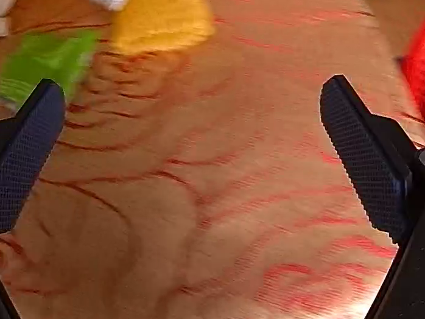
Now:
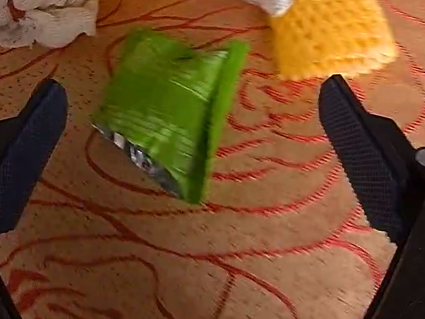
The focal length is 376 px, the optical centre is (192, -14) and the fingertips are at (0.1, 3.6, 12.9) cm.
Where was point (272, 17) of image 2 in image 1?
[113, 12]
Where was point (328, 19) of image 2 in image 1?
[152, 8]
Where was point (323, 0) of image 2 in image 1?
out of view
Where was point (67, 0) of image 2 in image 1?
out of view
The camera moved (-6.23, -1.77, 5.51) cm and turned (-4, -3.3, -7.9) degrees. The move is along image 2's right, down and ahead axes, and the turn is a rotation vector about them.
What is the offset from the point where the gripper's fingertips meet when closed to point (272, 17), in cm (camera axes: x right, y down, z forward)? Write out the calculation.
Same point in image 1: (113, 12)
Lens distortion: small
Without the rotation = (113, 12) rotated by (4, 3.3, 7.9) degrees = (134, -24)
Parallax in x = 134 − 272 = -138 px
Pixels from centre = 134 − 192 = -58 px
Depth = (focal length × move right − pixels from centre × move ahead) ÷ parallax = (376 × (-6.23) − (-58) × 5.51) ÷ (-138) = (-2342.48 − (-319.58)) ÷ (-138) = -2022.9 ÷ (-138) = 14.7 cm
Right of the camera = (x − centre x) × depth ÷ focal length = (272 − 192) × 14.7 ÷ 376 = 3.1 cm
Down from the camera = (y − centre y) × depth ÷ focal length = (17 − (-14)) × 14.7 ÷ 376 = 1.2 cm
From the fingertips = (right, down, depth) − fingertips = (3.1, 1.2, 14.7) − (0.1, 3.6, 12.9) = (3.0, -2.4, 1.8) cm
If I closed now, would that point be between the fingertips? no
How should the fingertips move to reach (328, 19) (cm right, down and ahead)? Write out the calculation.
Same point in image 1: (152, 8)
Lens distortion: small
Without the rotation = (152, 8) rotated by (4, 3.3, 7.9) degrees = (173, -22)
Parallax in x = 173 − 328 = -155 px
Pixels from centre = 173 − 192 = -19 px
Depth = (focal length × move right − pixels from centre × move ahead) ÷ parallax = (376 × (-6.23) − (-19) × 5.51) ÷ (-155) = (-2342.48 − (-104.69)) ÷ (-155) = -2237.79 ÷ (-155) = 14.4 cm
Right of the camera ≈ 5.5 cm
Down from the camera ≈ 1.3 cm
From the fingertips = (right, down, depth) − fingertips = (5.5, 1.3, 14.4) − (0.1, 3.6, 12.9) = (5.4, -2.3, 1.5) cm
If I closed now, would that point be between the fingertips? no
